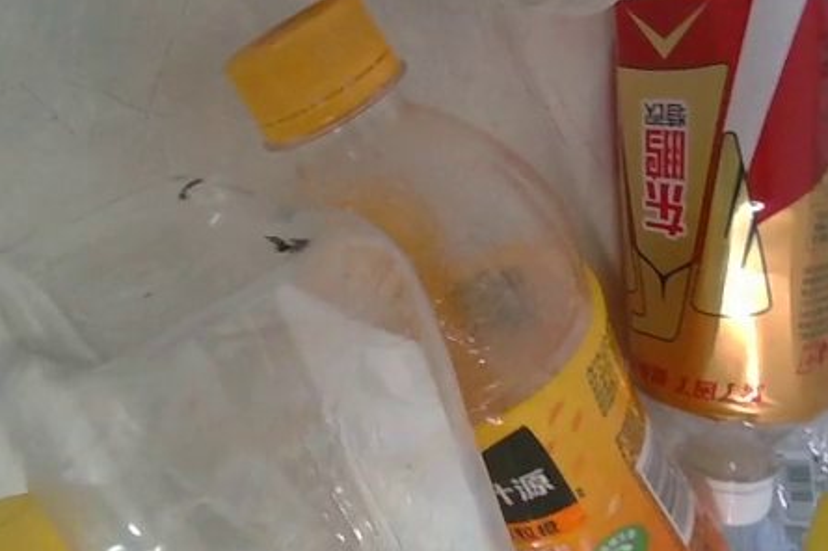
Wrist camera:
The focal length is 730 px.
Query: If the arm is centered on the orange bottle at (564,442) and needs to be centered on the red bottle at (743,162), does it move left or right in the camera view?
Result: right
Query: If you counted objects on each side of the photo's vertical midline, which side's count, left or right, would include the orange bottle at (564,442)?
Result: right
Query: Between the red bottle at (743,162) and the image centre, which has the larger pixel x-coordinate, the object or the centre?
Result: the object
